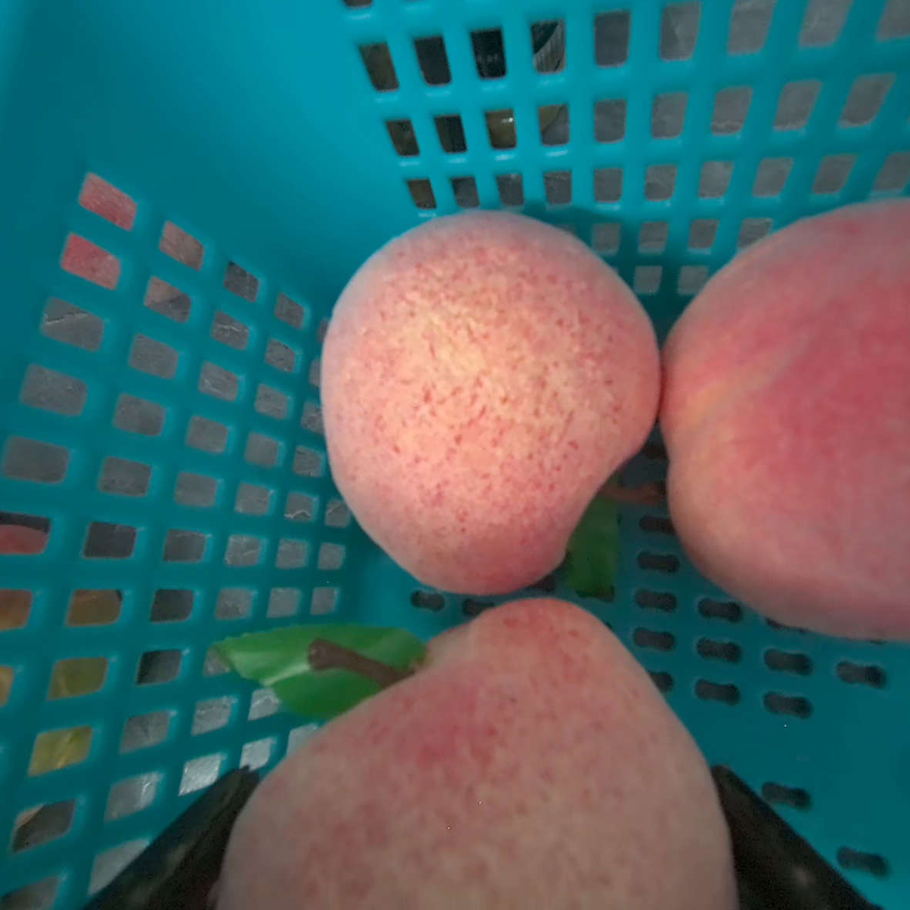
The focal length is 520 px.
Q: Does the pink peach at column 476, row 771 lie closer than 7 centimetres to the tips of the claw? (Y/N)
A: Y.
